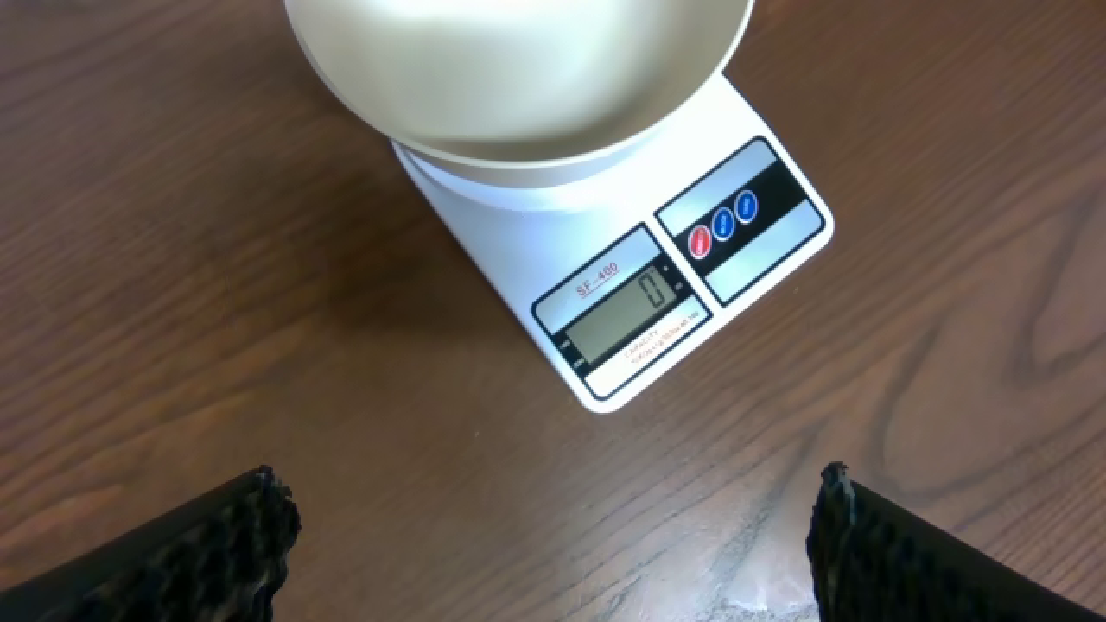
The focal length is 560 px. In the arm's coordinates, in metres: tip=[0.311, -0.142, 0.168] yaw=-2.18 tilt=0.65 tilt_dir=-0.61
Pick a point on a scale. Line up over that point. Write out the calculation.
Scale: pixel (628, 256)
Going straight down, the gripper lands at: (552, 453)
Gap right in the picture ≈ 0.033 m
Gap up in the picture ≈ 0.090 m
Picture right, in the arm's axes = (cos(yaw), sin(yaw)) = (cos(-2.18), sin(-2.18)) = (-0.572, -0.820)
Picture up, in the arm's axes = (-sin(yaw), cos(yaw)) = (0.820, -0.572)
Move = gap right × picture right + gap up × picture up = 0.033 × (-0.572, -0.820) + 0.090 × (0.820, -0.572) = (0.055, -0.079) m
Target = tip + move = (0.311, -0.142) + (0.055, -0.079) = (0.366, -0.221) m
Distance to move = √(0.055² + (-0.079)²) = 0.096 m
Already lined up (within 0.02 m)? 0.096 ≥ 0.02, so no
